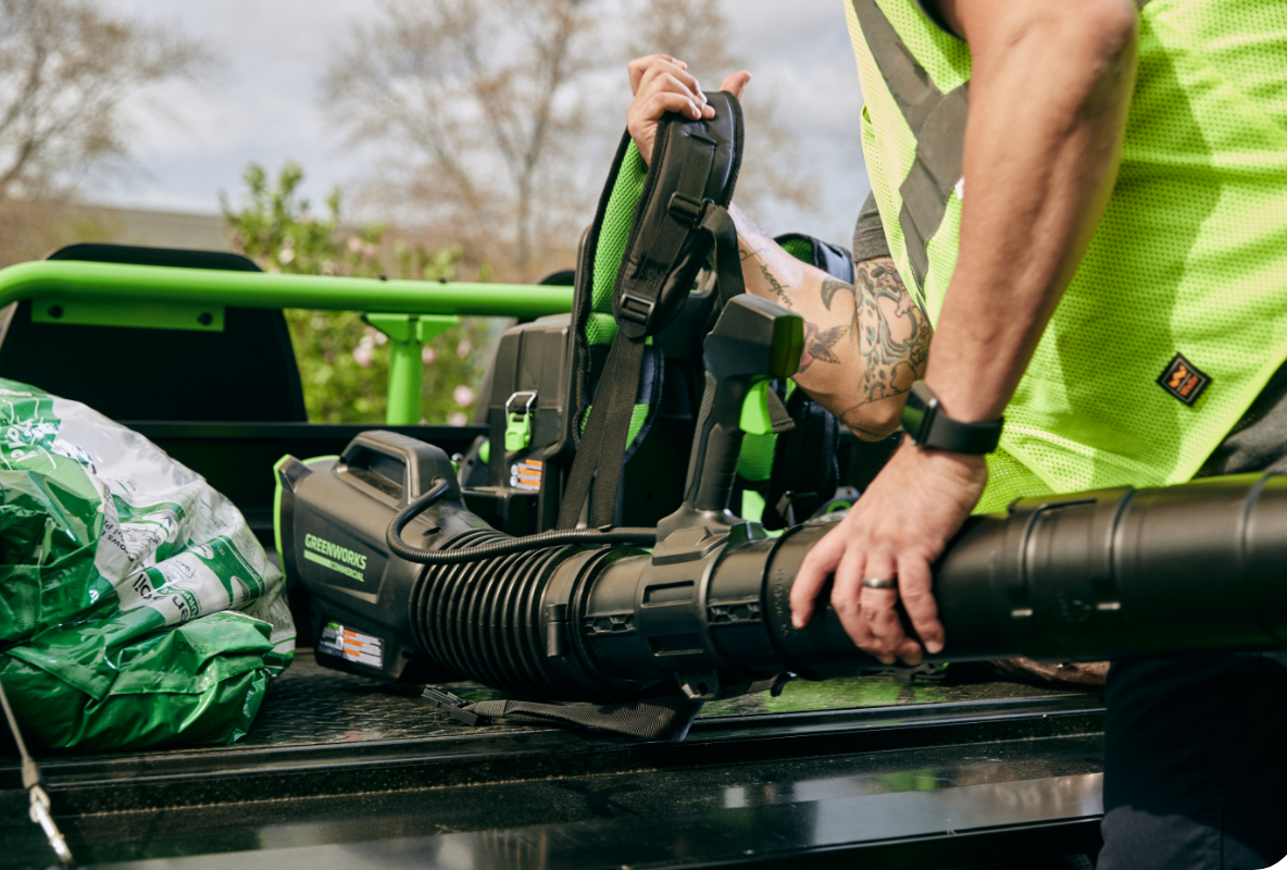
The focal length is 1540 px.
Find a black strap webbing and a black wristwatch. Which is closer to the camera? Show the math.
Black strap webbing: pixel (583, 716), depth ≈ 121.8 cm
Black wristwatch: pixel (946, 426), depth ≈ 96.2 cm
Depths: 96.2 < 121.8
Closer: black wristwatch
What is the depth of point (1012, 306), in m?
0.95
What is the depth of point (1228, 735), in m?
1.04
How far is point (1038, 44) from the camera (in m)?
0.93
